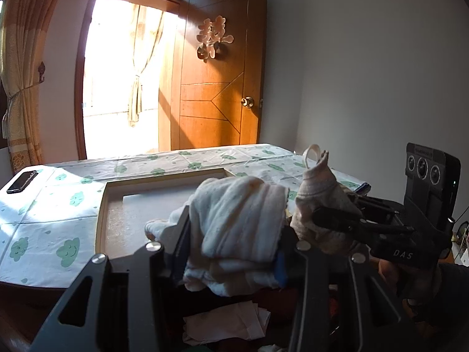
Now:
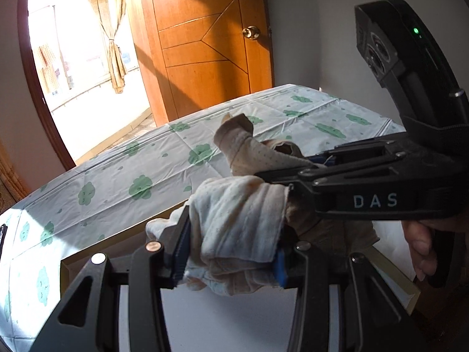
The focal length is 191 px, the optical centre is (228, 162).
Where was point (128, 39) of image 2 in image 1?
[154, 82]
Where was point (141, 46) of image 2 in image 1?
[163, 92]
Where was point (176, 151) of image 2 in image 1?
[181, 162]
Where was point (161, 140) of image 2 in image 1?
[172, 157]
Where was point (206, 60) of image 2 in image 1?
[212, 117]
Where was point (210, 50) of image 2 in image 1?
[216, 110]
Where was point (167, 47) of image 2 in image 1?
[185, 99]
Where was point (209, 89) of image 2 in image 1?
[210, 140]
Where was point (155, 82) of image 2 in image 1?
[168, 125]
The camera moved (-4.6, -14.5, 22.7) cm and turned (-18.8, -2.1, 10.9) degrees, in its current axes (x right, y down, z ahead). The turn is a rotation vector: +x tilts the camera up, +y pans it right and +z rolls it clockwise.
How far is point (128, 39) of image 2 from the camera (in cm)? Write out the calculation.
Match in image 1: (154, 82)
Lens distortion: too large to triangulate
Depth ≈ 203.4 cm
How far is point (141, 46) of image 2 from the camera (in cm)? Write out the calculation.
Match in image 1: (163, 92)
Lens distortion: too large to triangulate
Depth ≈ 103.2 cm
